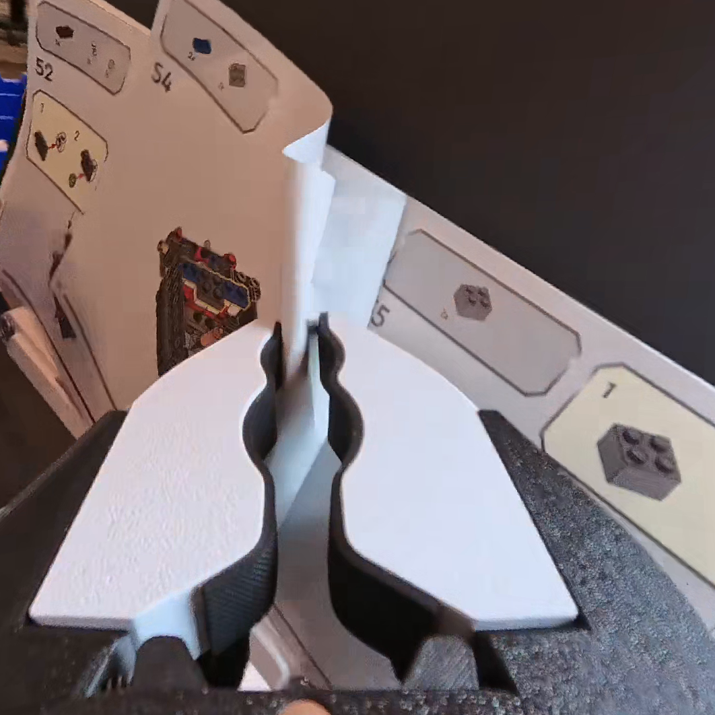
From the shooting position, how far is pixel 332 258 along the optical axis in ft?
0.479

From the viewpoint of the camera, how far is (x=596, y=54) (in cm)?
12.7

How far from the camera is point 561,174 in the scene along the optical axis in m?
0.130

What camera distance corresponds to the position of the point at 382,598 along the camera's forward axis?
70 millimetres

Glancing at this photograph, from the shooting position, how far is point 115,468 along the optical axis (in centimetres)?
8.0

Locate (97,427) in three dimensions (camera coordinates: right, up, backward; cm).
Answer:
(-4.5, -1.2, -8.8)

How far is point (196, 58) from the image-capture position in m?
0.165

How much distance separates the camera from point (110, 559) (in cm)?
6.7

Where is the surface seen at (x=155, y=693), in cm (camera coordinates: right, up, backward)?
(-2.0, -3.3, -5.2)

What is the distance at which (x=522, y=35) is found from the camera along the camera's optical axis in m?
0.133

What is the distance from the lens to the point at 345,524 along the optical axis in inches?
2.94
